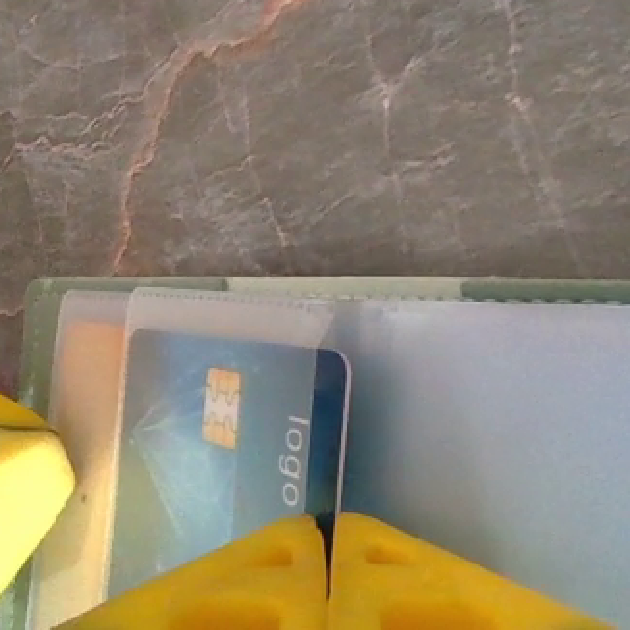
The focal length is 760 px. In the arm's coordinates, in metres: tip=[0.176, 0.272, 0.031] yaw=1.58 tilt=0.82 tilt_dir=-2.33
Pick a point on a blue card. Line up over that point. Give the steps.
Blue card: pixel (226, 465)
Going straight down, the gripper lands at: (410, 527)
Error right in the picture ≈ -0.025 m
Error up in the picture ≈ 0.008 m
Picture right, in the arm's axes = (cos(yaw), sin(yaw)) = (cos(1.58), sin(1.58)) = (-0.009, 1.000)
Picture up, in the arm's axes = (-sin(yaw), cos(yaw)) = (-1.000, -0.009)
Move = error right · picture right + error up · picture up = -0.025 · (-0.009, 1.000) + 0.008 · (-1.000, -0.009) = (-0.008, -0.025) m
Goal = tip + move = (0.176, 0.272) + (-0.008, -0.025) = (0.168, 0.247) m
Distance to move = √((-0.008)² + (-0.025)²) = 0.026 m
Lined up before moving (within 0.02 m)? 0.026 ≥ 0.02, so no
